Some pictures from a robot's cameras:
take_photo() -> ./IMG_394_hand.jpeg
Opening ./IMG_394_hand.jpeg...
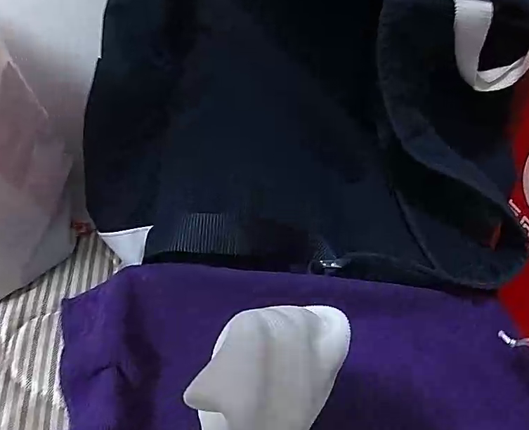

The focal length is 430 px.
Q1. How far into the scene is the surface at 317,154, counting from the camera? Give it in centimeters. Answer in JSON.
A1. {"estimate_cm": 36.1}

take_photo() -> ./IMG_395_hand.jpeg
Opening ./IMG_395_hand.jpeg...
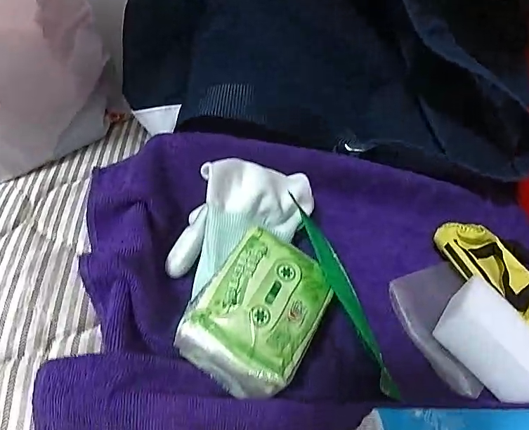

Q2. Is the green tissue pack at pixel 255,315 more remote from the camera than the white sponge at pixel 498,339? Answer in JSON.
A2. {"estimate": false}

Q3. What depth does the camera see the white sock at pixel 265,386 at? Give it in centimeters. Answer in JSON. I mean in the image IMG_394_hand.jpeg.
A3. {"estimate_cm": 10.2}

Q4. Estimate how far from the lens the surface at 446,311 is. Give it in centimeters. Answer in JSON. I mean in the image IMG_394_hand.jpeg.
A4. {"estimate_cm": 33.7}

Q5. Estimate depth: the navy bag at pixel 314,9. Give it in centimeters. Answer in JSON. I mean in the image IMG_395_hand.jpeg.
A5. {"estimate_cm": 34.5}

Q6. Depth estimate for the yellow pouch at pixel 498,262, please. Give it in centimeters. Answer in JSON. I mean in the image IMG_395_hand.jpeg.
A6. {"estimate_cm": 31.1}

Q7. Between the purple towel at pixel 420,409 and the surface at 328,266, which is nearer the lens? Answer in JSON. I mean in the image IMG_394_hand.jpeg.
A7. {"estimate": "purple towel at pixel 420,409"}

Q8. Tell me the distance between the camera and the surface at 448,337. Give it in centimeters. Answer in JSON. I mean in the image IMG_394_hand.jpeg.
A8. {"estimate_cm": 33.4}

